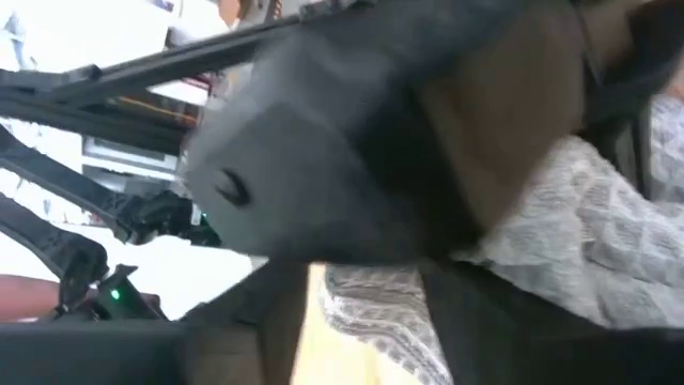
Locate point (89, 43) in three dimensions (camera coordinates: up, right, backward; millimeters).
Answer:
(1962, -3258, -4465)

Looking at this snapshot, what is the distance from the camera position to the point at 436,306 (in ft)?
0.310

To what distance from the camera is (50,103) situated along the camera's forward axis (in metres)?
0.314

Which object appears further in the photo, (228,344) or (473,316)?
(473,316)

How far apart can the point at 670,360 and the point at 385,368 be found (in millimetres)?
196

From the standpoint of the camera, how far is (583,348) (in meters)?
0.048

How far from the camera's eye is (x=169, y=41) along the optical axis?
4959 mm

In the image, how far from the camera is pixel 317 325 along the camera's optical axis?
28.8 centimetres

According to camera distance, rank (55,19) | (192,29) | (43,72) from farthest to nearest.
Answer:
(192,29) → (55,19) → (43,72)

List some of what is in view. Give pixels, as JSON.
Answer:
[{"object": "cloth", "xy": [369, 305]}]

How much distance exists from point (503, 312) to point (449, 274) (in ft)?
0.075

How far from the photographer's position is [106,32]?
14.803 ft

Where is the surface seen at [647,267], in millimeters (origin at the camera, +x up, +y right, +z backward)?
(-20, 82, -91)

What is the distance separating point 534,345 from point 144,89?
1.123ft

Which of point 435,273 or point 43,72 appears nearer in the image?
point 435,273

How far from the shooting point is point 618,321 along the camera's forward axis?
0.089m

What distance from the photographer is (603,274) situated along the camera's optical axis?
9.3 centimetres

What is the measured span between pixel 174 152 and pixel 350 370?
297 mm
